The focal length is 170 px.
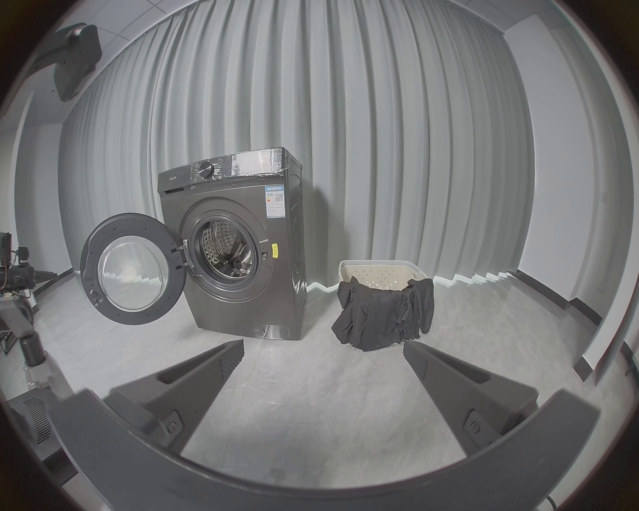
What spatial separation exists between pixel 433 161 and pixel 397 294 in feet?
3.39

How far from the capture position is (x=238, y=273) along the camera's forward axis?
3.164 ft

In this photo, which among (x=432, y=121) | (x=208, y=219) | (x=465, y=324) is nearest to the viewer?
(x=208, y=219)

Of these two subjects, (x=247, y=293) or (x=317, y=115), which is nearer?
(x=247, y=293)

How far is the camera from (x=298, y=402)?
1.699 feet

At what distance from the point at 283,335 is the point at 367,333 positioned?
0.40 meters

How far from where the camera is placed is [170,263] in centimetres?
59.7

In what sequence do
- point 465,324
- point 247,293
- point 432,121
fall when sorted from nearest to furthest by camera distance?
1. point 247,293
2. point 465,324
3. point 432,121

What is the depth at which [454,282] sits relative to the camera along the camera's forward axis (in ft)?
4.18

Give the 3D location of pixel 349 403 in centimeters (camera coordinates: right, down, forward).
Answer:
(10.8, 54.3, 51.2)

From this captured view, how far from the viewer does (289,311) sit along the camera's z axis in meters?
0.73

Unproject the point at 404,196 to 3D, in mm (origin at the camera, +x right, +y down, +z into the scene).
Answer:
(593, -416, 1110)

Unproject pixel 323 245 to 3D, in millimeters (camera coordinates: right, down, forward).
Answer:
(27, -70, 1189)

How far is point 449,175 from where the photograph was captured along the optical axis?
3.188ft

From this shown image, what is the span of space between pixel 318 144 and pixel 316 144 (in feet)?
0.04

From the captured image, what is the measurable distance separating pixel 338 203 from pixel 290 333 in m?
0.83

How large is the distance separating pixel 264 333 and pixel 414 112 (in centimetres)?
163.3

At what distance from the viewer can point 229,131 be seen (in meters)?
0.92

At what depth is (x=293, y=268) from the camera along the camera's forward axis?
701 mm

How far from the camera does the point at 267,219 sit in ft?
1.96

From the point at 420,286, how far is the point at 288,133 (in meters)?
1.11

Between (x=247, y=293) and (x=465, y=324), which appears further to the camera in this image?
(x=465, y=324)

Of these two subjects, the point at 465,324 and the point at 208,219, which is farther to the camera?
the point at 465,324
